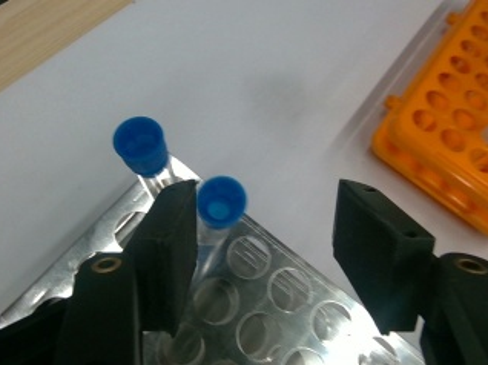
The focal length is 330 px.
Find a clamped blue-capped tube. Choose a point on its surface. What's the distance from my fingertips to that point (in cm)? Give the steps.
Where the fingertips would meet: at (264, 206), depth ≈ 11.4 cm
Clamped blue-capped tube: at (140, 143), depth ≈ 10.7 cm
Forward = object depth − fingertip depth = 10.7 − 11.4 = -0.7 cm
Right of the fingertips ≈ -4.1 cm
Down from the fingertips ≈ -2.1 cm
Distance = √(forward² + right² + down²) = √((-0.7)² + (-4.1)² + (-2.1)²) = 4.7 cm
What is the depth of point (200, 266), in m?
0.147
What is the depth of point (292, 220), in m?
0.239
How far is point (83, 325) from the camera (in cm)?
5.3
